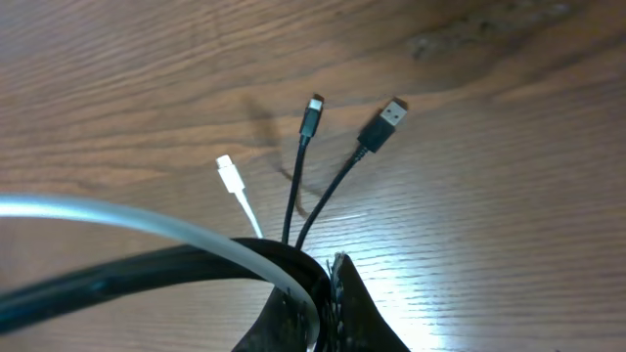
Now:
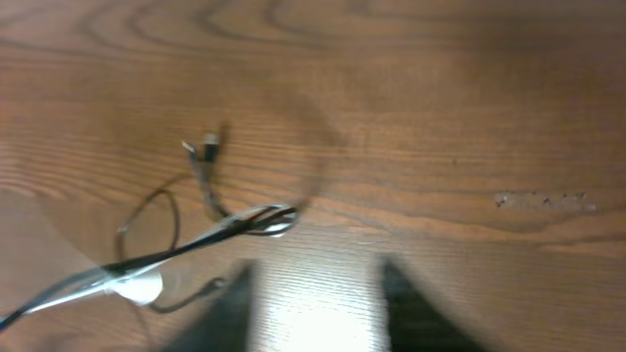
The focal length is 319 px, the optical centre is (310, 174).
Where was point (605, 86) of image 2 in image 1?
out of view
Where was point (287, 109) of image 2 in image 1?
[113, 22]
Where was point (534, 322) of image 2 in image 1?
[506, 212]
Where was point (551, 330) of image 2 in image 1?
[532, 218]
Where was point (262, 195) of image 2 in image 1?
[122, 148]
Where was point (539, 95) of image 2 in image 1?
out of view
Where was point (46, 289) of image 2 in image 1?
out of view
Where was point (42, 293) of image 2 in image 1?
out of view
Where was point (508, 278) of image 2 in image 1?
[454, 159]
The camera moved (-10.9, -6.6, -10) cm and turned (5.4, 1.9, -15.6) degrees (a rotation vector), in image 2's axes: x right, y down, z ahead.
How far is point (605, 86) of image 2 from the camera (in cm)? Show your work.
In image 1: out of view, so can't triangulate
Depth by eye ≈ 28.7 cm
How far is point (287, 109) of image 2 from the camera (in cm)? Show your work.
In image 1: (113, 22)
Lens distortion: small
Without the rotation = (113, 22) rotated by (-5.4, -1.9, 15.6) degrees = (151, 8)
Shift in x = 151 - 287 = -136 px
Pixels from centre = 151 - 310 = -159 px
Depth = (focal length × move right - pixels from centre × move ahead) / shift = (319 × (-10.9) - (-159) × (-10)) / (-136) = (-3477.1 - 1590) / (-136) = -5067.1 / (-136) = 37.3 cm
